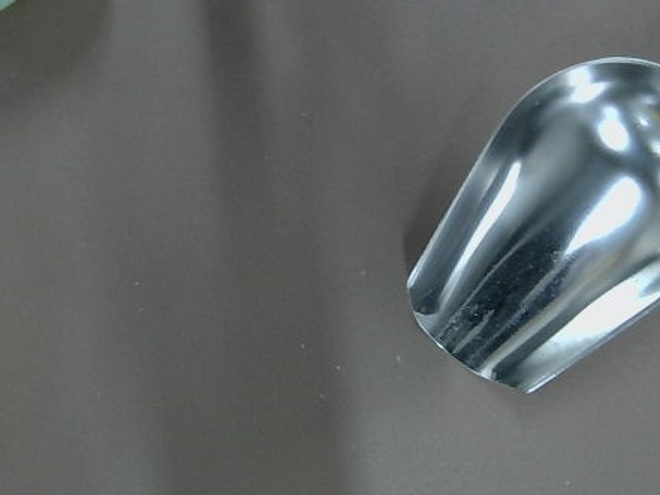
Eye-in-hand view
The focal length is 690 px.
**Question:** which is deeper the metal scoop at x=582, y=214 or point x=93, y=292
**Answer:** The more distant is point x=93, y=292.

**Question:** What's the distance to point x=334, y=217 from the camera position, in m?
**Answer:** Roughly 0.320 m from the viewpoint.

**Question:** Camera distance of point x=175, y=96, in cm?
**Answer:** It's about 32.7 cm away.

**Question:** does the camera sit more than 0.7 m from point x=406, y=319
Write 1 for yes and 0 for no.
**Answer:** 0

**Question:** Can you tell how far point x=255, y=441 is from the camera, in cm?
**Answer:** Around 32.5 cm.

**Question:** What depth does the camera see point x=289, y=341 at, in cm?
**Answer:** I'd say 32.3 cm.

